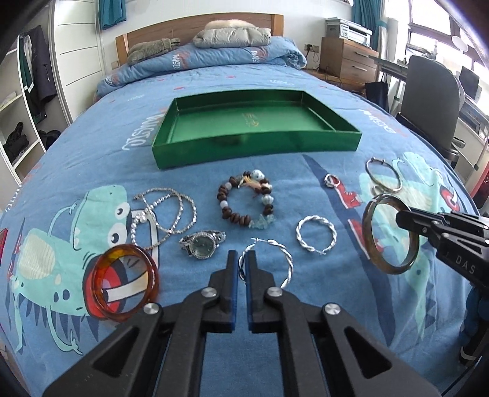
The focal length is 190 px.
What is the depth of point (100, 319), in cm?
11.0
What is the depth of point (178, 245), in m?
0.163
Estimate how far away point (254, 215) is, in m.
0.179
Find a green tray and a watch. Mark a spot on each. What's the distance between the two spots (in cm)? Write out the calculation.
Green tray: pixel (225, 124), depth ≈ 29.5 cm
Watch: pixel (201, 244), depth ≈ 15.7 cm
Offset in the image plane ≈ 17.0 cm
Depth offset = 29.5 - 15.7 = 13.8 cm
Total distance = sqrt(offset in the image plane^2 + depth offset^2) = sqrt(17.0^2 + 13.8^2) = 21.9 cm
